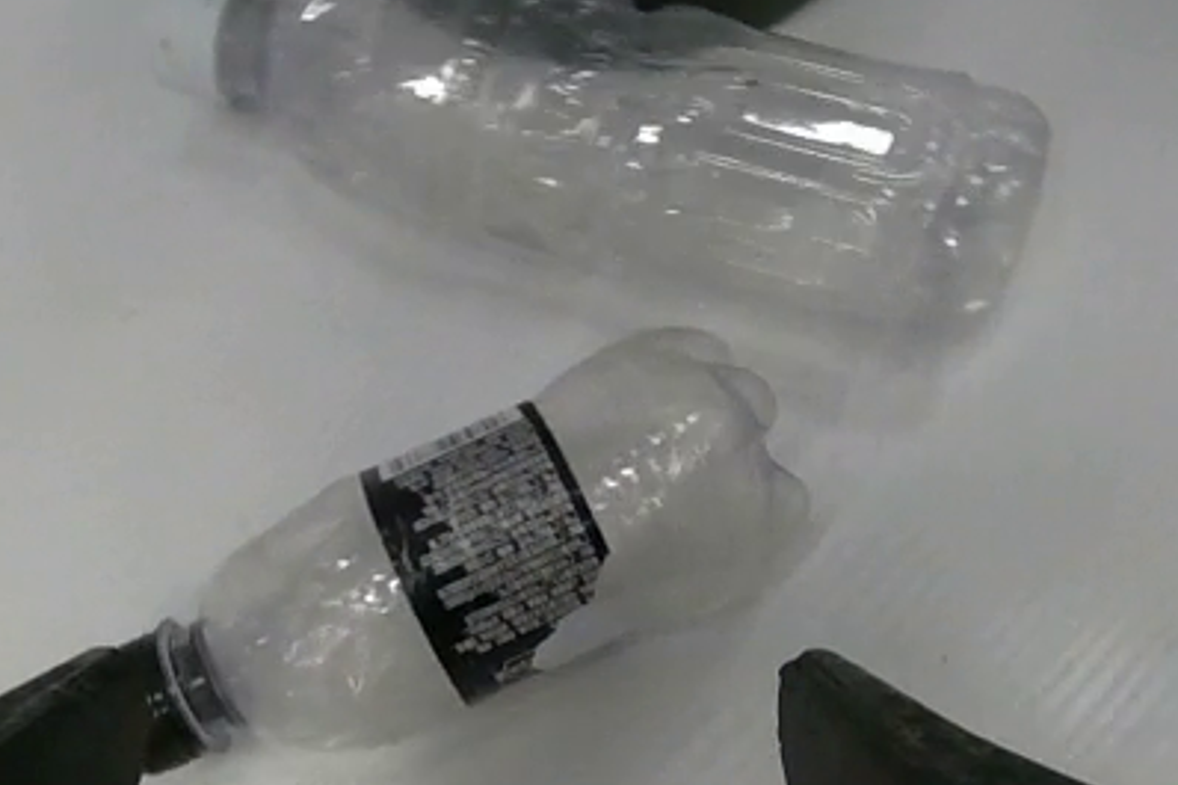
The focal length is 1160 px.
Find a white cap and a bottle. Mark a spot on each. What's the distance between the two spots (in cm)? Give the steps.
White cap: pixel (190, 1), depth ≈ 30.9 cm
Bottle: pixel (611, 508), depth ≈ 23.6 cm
Offset in the image plane ≈ 17.4 cm
Depth offset = 30.9 - 23.6 = 7.3 cm
Distance = sqrt(offset in the image plane^2 + depth offset^2) = sqrt(17.4^2 + 7.3^2) = 18.9 cm
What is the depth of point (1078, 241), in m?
0.30
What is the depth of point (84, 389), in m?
0.30
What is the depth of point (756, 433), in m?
0.25
